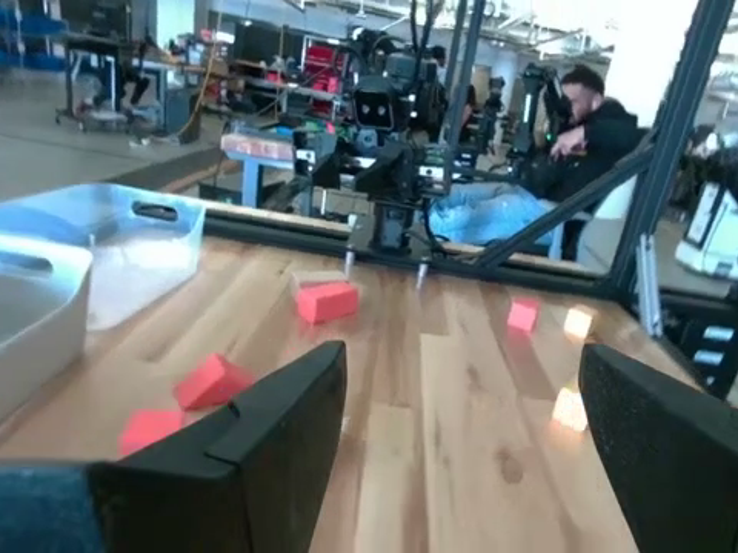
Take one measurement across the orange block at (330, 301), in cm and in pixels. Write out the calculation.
True size ≈ 6.9 cm
Opposite edges: (296, 307), (357, 298)
Size in the image = √((357 - 296)² + (307 - 298)²) = 62 px
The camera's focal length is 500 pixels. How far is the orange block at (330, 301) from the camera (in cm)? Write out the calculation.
Distance = focal length · true size / size in the image = 500 · 6.9 / 62 = 55.6 cm
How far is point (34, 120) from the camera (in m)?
4.049
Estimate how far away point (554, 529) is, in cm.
32.8
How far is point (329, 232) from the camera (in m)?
0.780
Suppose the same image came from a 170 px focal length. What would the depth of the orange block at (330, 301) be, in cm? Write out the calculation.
Distance = focal length · true size / size in the image = 170 · 6.9 / 62 = 18.9 cm
